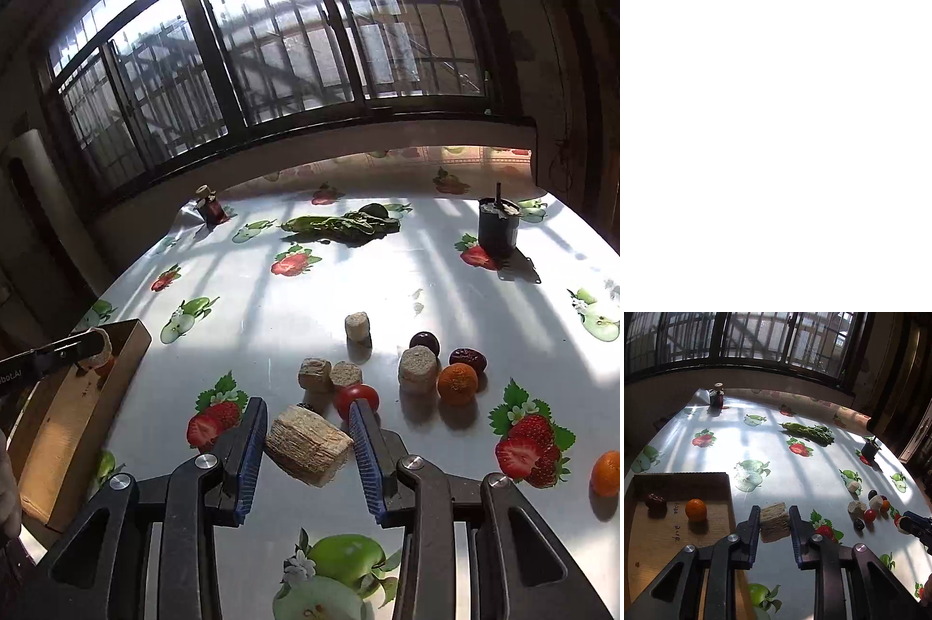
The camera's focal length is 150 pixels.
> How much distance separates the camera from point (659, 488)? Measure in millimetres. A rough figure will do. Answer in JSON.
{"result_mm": 205}
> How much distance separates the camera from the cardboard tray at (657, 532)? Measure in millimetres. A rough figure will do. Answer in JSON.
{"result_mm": 153}
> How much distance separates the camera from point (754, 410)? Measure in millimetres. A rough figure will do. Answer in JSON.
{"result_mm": 548}
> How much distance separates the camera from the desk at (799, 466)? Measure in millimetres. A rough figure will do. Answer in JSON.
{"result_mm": 349}
